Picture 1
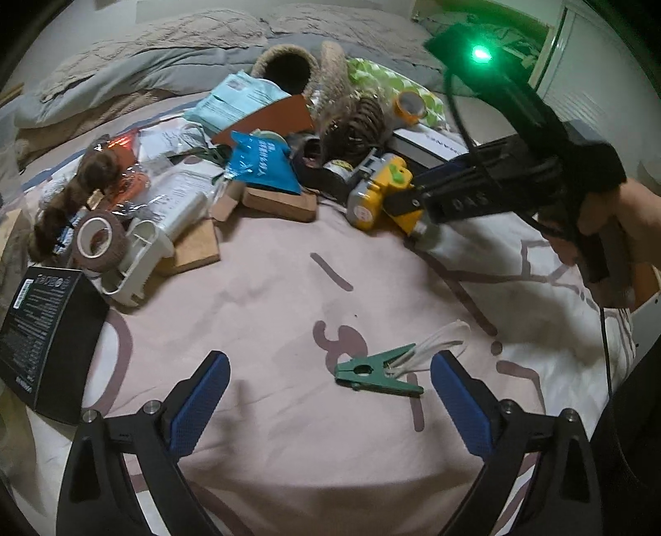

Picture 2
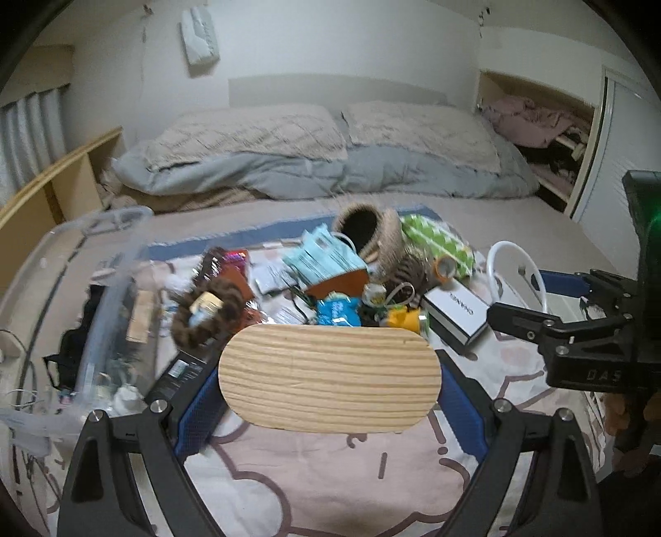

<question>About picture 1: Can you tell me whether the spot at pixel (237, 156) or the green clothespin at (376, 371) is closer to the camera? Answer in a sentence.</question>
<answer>Of the spot at pixel (237, 156) and the green clothespin at (376, 371), the lower depth value goes to the green clothespin at (376, 371).</answer>
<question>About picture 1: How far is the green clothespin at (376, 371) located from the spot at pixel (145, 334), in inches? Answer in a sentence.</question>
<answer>The distance of the green clothespin at (376, 371) from the spot at pixel (145, 334) is about 5.8 inches.</answer>
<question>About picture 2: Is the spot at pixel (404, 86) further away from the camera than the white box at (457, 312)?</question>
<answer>Yes.</answer>
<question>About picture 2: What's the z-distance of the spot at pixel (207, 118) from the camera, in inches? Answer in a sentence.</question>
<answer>Looking through the camera, the spot at pixel (207, 118) is about 26.9 inches away.</answer>
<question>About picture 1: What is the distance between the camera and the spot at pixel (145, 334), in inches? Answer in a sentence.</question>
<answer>The depth of the spot at pixel (145, 334) is 5.2 inches.</answer>
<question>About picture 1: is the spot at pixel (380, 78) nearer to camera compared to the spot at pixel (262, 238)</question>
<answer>No.</answer>
